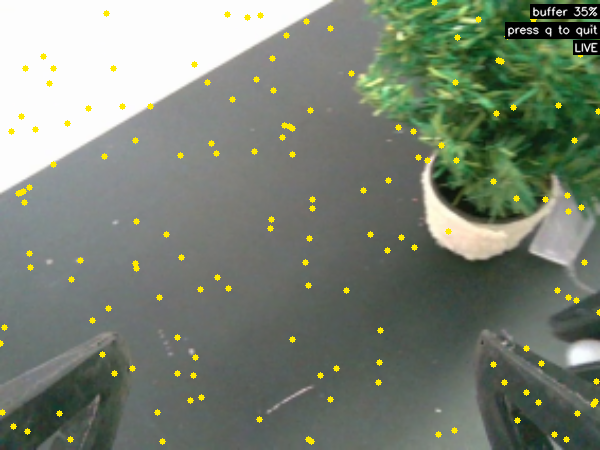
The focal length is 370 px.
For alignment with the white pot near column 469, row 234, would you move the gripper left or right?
right

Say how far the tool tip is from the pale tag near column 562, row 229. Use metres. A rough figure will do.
0.31 meters in a straight line.

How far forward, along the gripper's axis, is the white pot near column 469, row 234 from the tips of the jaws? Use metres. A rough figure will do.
Roughly 0.20 meters.

